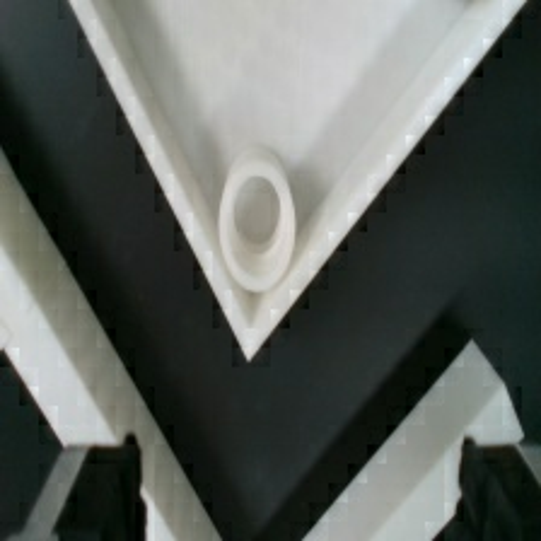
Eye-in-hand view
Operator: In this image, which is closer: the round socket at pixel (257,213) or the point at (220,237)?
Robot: point at (220,237)
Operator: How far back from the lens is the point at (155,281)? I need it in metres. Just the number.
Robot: 0.190
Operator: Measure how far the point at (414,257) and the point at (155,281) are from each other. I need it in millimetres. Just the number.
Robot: 130
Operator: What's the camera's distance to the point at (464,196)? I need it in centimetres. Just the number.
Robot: 18.9
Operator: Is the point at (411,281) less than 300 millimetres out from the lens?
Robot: Yes
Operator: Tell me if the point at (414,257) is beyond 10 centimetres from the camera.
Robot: Yes
